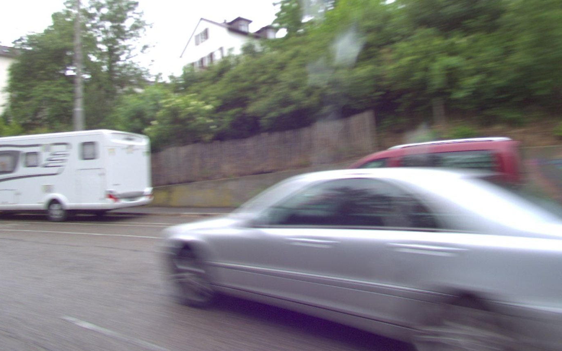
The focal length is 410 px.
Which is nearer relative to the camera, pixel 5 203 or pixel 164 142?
pixel 5 203

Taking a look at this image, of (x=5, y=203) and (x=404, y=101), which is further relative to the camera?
(x=404, y=101)

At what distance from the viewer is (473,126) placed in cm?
1294

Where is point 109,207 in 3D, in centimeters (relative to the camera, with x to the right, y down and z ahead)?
(-509, 92, 1167)

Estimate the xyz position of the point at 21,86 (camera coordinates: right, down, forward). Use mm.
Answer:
(-23830, -7918, 35290)

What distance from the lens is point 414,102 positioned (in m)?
14.5

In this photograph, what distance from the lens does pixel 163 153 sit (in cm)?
2007

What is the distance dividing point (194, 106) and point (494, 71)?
10562 millimetres

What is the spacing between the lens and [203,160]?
1635 cm

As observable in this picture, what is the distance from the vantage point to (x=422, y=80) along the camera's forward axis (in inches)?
528

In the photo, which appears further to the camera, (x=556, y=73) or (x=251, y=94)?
(x=251, y=94)

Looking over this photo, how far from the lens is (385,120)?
16195 mm

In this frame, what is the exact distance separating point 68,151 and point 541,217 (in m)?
12.4

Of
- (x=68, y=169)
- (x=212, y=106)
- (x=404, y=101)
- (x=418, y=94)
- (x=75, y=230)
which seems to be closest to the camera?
(x=75, y=230)

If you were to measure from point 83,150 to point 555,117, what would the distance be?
1359cm

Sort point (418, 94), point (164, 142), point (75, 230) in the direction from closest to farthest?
point (75, 230) < point (418, 94) < point (164, 142)

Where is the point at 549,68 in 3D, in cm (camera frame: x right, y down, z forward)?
(700, -272, 1130)

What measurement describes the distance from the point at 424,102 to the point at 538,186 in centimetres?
1226

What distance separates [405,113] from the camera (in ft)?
47.4

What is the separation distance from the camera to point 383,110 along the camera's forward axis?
16.9 m

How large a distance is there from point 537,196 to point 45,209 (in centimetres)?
1343

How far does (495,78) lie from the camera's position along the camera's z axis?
40.2ft

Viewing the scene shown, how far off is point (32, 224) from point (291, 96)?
9937 mm
